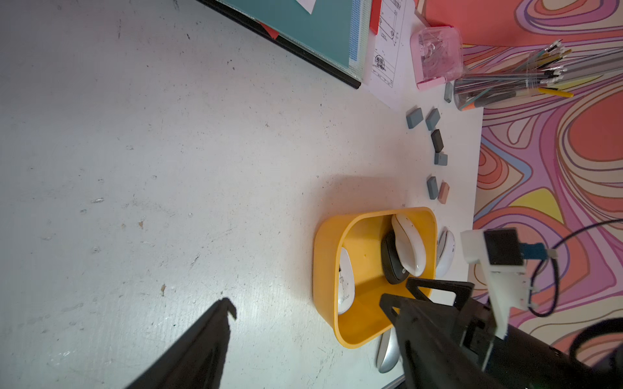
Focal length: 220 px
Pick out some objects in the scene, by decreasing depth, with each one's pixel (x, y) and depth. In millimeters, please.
- white computer mouse: [446, 247]; 539 mm
- pink eraser: [444, 190]; 536 mm
- gray eraser: [448, 92]; 525 mm
- gray eraser: [440, 158]; 515 mm
- gray eraser: [433, 190]; 502 mm
- gray eraser: [437, 142]; 501 mm
- gray eraser: [433, 118]; 484 mm
- pink plastic container: [436, 53]; 461 mm
- pink eraser: [423, 86]; 449 mm
- gray eraser: [415, 117]; 442 mm
- white paper sheet: [389, 62]; 390 mm
- black computer mouse: [394, 271]; 384 mm
- yellow plastic bin: [362, 234]; 369 mm
- white computer mouse: [410, 250]; 366 mm
- white computer mouse: [346, 288]; 307 mm
- teal folder: [326, 31]; 258 mm

